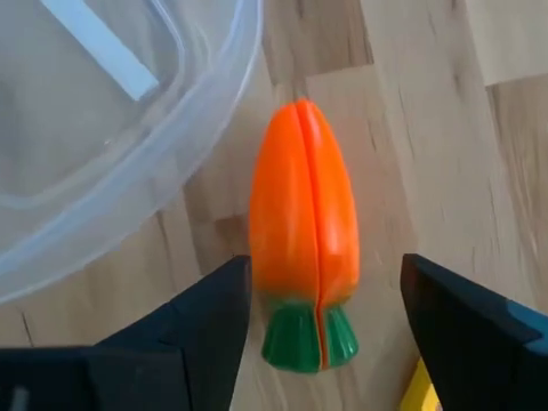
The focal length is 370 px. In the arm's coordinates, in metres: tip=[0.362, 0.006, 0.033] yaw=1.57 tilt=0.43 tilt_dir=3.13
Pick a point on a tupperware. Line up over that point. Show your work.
Tupperware: at (59, 148)
Spot straight below the gripper: (329, 269)
Error right in the picture ≈ -0.104 m
Error up in the picture ≈ 0.044 m
Picture right, in the arm's axes = (cos(yaw), sin(yaw)) = (cos(1.57), sin(1.57)) = (0.001, 1.000)
Picture up, in the arm's axes = (-sin(yaw), cos(yaw)) = (-1.000, 0.001)
Move = error right * picture right + error up * picture up = -0.104 * (0.001, 1.000) + 0.044 * (-1.000, 0.001) = (-0.044, -0.104) m
Goal = tip + move = (0.362, 0.006) + (-0.044, -0.104) = (0.318, -0.098) m
Length of the move = sqrt((-0.044)^2 + (-0.104)^2) = 0.113 m
Already lined up (within 0.02 m)? 0.113 >= 0.02, so no
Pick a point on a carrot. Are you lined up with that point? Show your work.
Carrot: at (306, 228)
Spot straight below the gripper: (329, 269)
Error right in the picture ≈ -0.007 m
Error up in the picture ≈ 0.012 m
Picture right, in the arm's axes = (cos(yaw), sin(yaw)) = (cos(1.57), sin(1.57)) = (0.001, 1.000)
Picture up, in the arm's axes = (-sin(yaw), cos(yaw)) = (-1.000, 0.001)
Move = error right * picture right + error up * picture up = -0.007 * (0.001, 1.000) + 0.012 * (-1.000, 0.001) = (-0.012, -0.007) m
Goal = tip + move = (0.362, 0.006) + (-0.012, -0.007) = (0.350, -0.001) m
Length of the move = sqrt((-0.012)^2 + (-0.007)^2) = 0.014 m
Lined up (within 0.02 m)? 0.014 < 0.02, so yes
